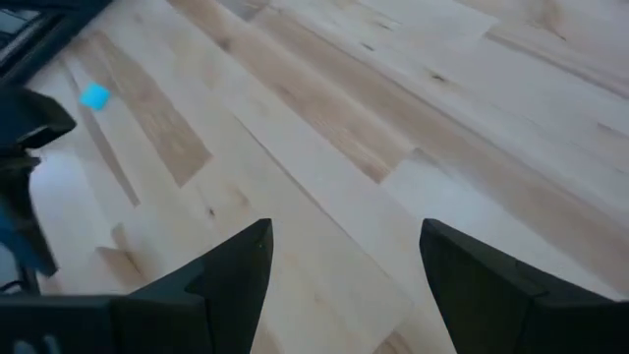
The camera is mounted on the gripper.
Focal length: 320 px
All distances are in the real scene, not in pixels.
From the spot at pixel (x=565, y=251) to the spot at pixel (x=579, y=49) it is 0.153 metres.
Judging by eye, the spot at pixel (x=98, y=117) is 0.419 metres from the camera.
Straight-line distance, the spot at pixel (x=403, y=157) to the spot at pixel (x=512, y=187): 0.078 metres.
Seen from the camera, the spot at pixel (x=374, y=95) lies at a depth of 0.282 metres.
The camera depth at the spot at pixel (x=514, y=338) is 0.063 metres.
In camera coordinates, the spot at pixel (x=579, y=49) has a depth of 0.235 metres.
